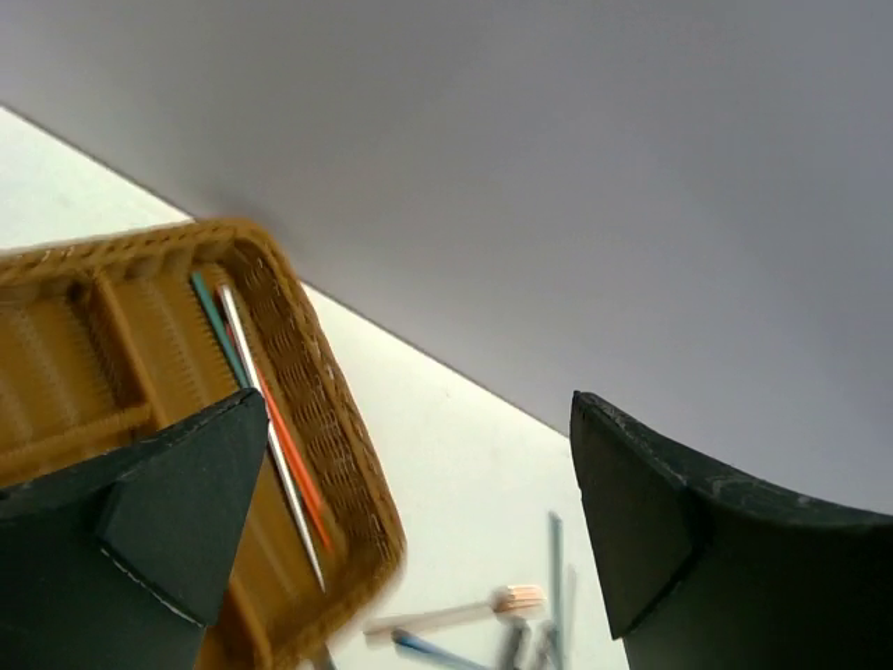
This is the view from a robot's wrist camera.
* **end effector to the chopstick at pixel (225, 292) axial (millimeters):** 213
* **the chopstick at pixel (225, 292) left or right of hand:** left
